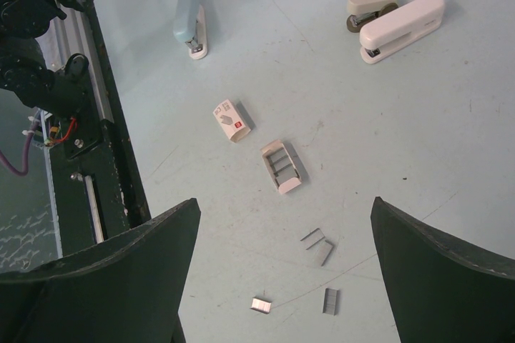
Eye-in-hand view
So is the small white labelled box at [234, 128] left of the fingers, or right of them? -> Left, that's it.
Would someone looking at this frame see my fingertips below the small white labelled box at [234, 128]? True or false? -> True.
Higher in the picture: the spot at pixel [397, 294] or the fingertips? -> The fingertips are higher in the picture.
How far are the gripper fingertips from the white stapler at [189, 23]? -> 40.6 cm.
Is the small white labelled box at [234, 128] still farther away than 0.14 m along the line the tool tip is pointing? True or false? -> True
